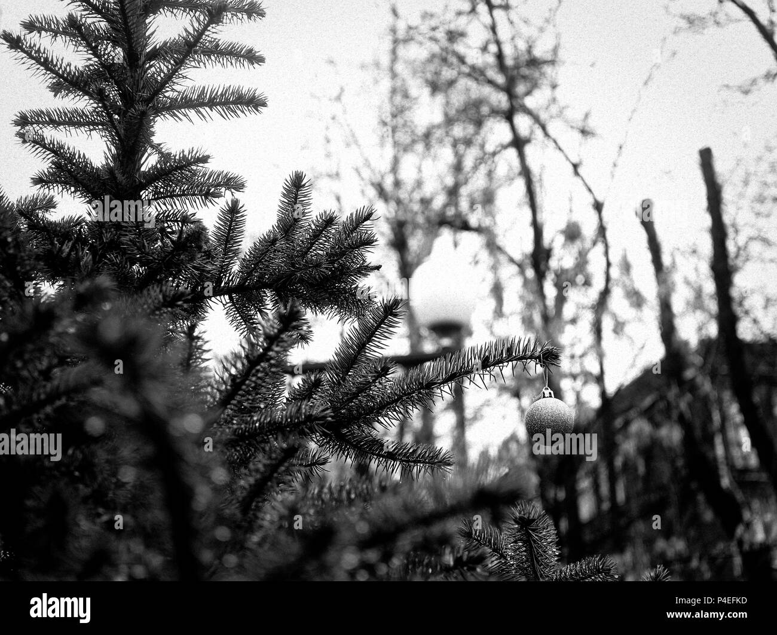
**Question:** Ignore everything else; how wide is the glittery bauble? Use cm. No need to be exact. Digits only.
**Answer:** 6

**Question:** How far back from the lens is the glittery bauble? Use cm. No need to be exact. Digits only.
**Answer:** 105

